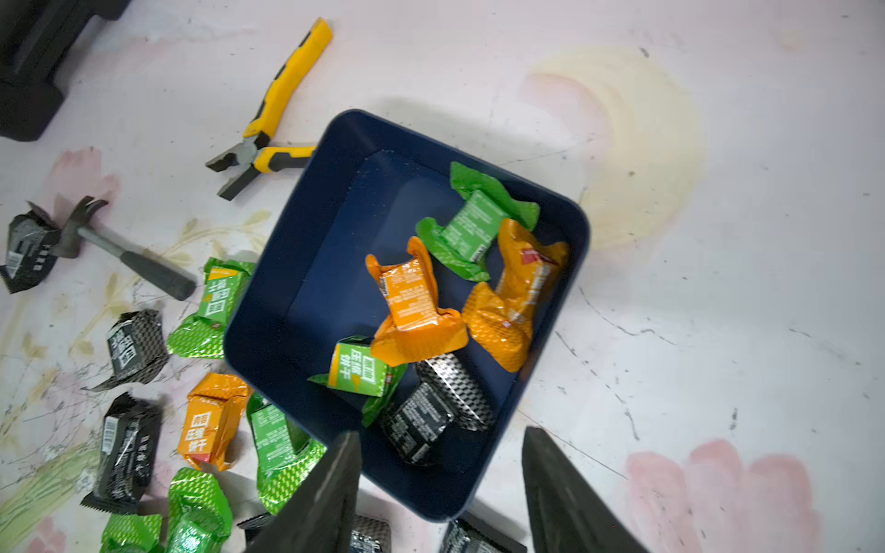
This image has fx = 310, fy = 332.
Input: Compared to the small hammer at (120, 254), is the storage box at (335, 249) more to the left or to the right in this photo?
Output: Right.
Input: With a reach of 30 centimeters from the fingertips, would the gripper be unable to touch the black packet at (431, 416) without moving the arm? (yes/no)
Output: No.
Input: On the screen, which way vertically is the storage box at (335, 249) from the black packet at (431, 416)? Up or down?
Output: Up.
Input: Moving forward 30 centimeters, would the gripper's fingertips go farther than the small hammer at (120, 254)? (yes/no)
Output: Yes.
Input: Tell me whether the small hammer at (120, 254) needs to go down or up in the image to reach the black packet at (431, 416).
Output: Down.
